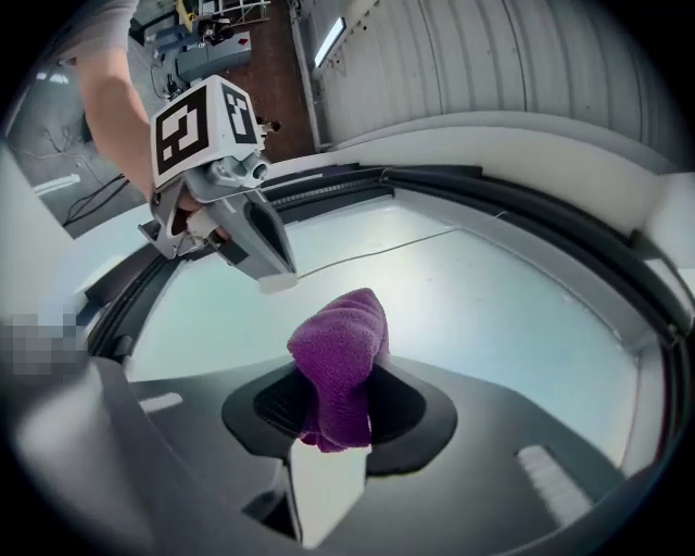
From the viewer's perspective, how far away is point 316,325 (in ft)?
0.300

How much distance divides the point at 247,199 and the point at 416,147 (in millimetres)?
1556

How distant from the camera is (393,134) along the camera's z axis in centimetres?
140.8

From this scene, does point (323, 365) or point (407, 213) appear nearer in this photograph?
point (323, 365)

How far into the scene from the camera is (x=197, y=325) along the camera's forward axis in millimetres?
221

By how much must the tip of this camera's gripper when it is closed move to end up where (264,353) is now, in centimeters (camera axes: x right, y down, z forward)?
(-8.9, 4.5, 6.8)

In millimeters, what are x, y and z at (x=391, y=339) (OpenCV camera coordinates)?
(51, 73, 167)

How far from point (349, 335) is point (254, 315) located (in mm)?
201

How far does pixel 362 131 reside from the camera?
197.1cm

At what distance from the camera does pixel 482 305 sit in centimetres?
17.3

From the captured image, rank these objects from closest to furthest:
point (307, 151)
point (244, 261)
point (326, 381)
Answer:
point (326, 381) < point (244, 261) < point (307, 151)

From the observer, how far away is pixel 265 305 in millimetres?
239

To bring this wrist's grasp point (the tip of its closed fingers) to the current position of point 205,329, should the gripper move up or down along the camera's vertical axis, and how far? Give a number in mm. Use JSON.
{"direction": "down", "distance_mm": 41}

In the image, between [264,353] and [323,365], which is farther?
[264,353]

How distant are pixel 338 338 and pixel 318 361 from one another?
0.050ft

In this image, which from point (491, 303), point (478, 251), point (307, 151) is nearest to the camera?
point (491, 303)

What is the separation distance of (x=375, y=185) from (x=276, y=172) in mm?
2717

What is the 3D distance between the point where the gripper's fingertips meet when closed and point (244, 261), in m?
0.105

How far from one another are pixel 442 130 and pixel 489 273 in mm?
1273

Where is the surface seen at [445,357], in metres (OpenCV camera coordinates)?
(0.101, 0.086, 0.138)

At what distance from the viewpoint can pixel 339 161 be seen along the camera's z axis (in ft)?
8.373

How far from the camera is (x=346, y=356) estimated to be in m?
0.077

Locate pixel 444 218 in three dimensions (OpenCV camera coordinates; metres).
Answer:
(0.258, -0.137, 0.376)

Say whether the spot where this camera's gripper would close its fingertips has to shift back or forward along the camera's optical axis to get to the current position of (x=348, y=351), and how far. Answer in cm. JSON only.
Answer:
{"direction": "back", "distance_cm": 2.8}

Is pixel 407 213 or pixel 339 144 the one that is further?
pixel 339 144

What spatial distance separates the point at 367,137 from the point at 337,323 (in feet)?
8.284

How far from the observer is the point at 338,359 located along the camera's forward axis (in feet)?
0.251
